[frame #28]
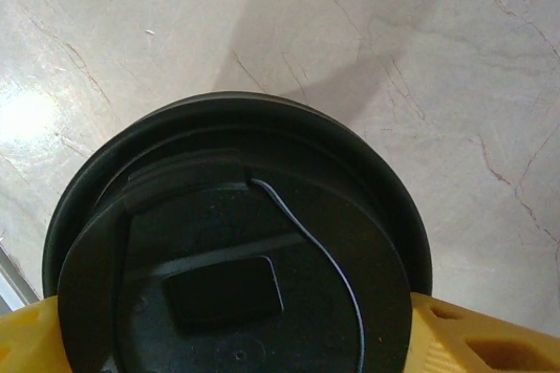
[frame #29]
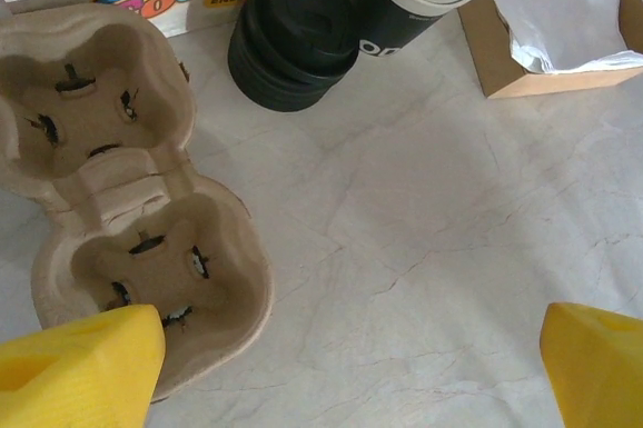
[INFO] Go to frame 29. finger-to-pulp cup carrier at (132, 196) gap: 181mm
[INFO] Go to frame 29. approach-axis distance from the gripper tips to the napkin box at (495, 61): 357mm
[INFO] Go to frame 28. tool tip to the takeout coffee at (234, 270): 23mm
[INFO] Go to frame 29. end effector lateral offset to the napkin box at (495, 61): right by 145mm
